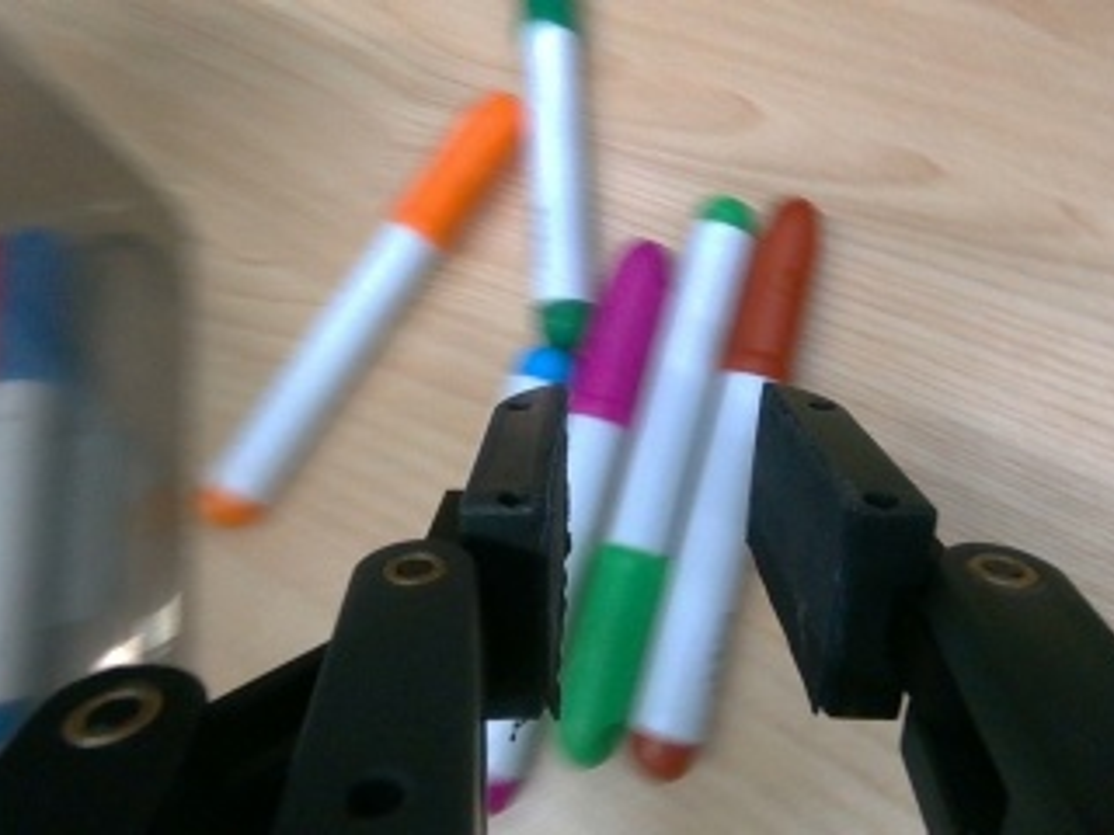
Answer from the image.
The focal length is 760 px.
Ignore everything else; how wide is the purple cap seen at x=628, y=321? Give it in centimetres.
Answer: 1.5 centimeters.
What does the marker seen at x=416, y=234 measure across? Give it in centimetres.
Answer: 1.6 centimeters.
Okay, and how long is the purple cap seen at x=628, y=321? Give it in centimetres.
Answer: 4.4 centimeters.
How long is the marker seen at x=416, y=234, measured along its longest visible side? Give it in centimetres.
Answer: 13.4 centimeters.
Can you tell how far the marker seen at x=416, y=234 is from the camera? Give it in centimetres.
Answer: 19.6 centimeters.
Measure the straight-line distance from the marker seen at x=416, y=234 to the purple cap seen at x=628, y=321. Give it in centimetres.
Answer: 6.2 centimeters.
